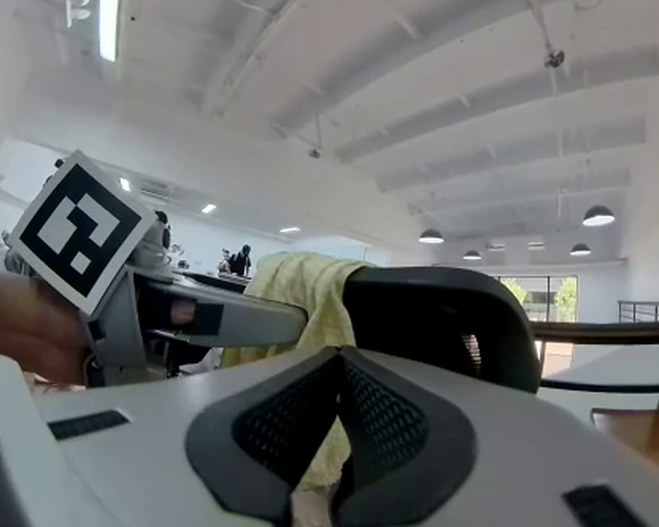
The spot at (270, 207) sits 3.91 metres from the camera.
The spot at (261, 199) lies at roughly 3.80 metres from the camera.
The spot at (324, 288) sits 0.15 metres from the camera.
